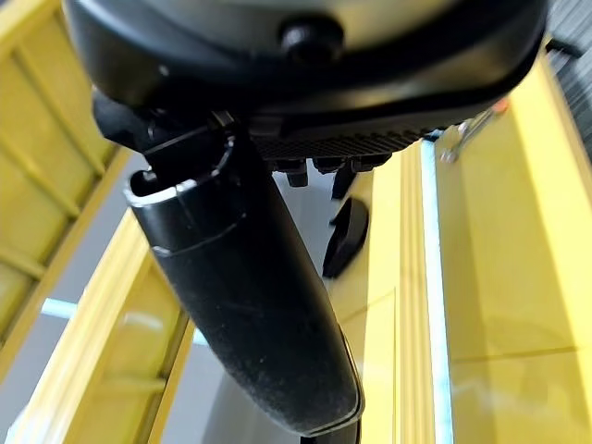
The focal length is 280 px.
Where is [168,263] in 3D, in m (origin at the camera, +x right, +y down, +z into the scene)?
(-0.028, 0.007, 0.061)

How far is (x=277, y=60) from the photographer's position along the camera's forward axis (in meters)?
0.05

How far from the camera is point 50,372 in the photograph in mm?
296

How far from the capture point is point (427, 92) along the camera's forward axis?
5.2cm

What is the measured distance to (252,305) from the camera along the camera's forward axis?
65 mm

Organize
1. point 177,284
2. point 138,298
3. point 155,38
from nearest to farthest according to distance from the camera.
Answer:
1. point 155,38
2. point 177,284
3. point 138,298

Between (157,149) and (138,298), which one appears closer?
(157,149)

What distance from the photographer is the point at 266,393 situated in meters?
0.08

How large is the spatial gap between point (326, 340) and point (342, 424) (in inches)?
1.61

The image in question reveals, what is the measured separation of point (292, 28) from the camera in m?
0.04

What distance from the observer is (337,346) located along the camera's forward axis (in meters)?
0.08

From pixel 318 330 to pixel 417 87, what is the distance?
0.06 m

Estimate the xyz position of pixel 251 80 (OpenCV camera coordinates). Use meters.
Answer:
(-0.008, -0.027, 0.049)

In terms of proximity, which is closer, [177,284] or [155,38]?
[155,38]

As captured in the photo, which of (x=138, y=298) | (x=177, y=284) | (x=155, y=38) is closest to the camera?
(x=155, y=38)

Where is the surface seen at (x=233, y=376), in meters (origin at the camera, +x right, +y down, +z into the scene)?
(-0.017, 0.041, 0.077)

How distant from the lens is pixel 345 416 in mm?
92

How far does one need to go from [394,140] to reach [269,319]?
0.05 metres

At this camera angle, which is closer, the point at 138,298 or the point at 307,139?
the point at 307,139

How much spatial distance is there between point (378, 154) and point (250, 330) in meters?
0.06

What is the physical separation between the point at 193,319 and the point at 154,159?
3.9cm

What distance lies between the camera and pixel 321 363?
0.08 m
